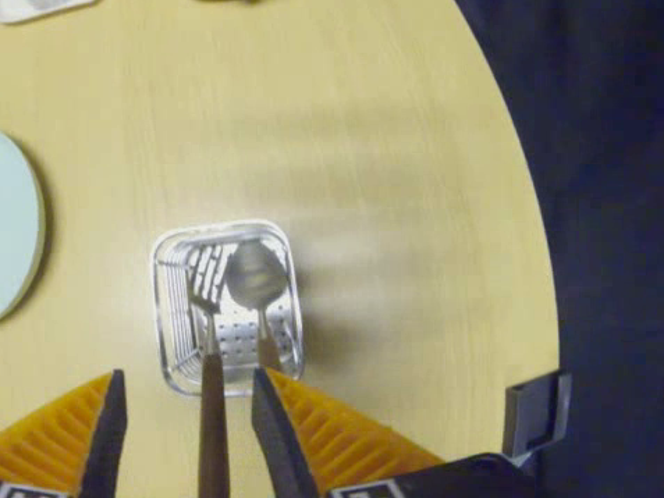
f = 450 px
How far is the spot at pixel <27, 287> away from the spot at pixel <357, 187>? I need it in inches. Leave out the unit.

10.9

How much distance lies between the spot at pixel <71, 381> and the spot at pixel <458, 56>, point to point? I need it in inches. Leave out the unit.

18.4

Taking depth into account, what's the distance between the spot at pixel <398, 296> and the spot at pixel <205, 149>? I need it in inches. Leave out the unit.

7.9

